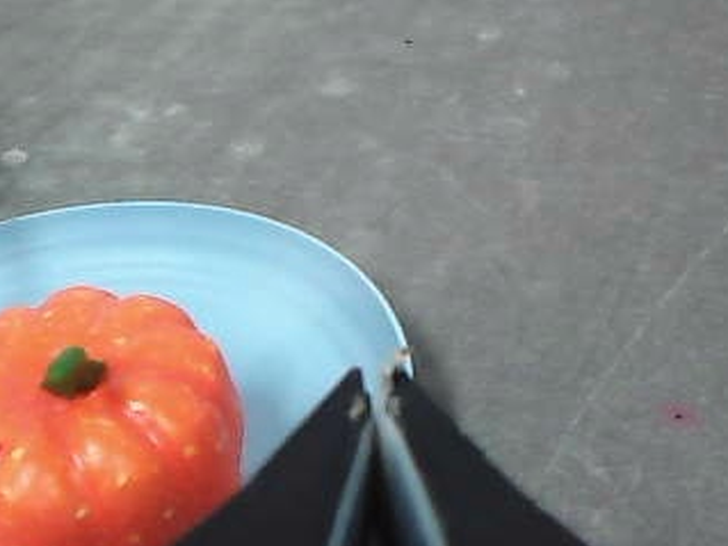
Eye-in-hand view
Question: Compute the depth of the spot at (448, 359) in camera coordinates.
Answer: Its depth is about 31.8 cm.

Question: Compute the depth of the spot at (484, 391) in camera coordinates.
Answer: Its depth is about 30.6 cm.

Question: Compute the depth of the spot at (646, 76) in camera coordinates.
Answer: Its depth is about 45.1 cm.

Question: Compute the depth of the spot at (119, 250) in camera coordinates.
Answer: Its depth is about 35.5 cm.

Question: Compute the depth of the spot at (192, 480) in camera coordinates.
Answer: Its depth is about 23.3 cm.

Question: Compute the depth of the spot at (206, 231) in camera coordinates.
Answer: Its depth is about 34.9 cm.

